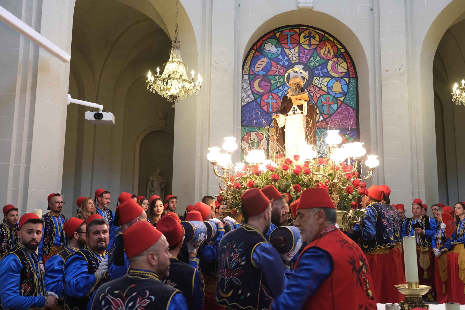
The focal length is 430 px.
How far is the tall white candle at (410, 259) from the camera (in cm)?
241.4
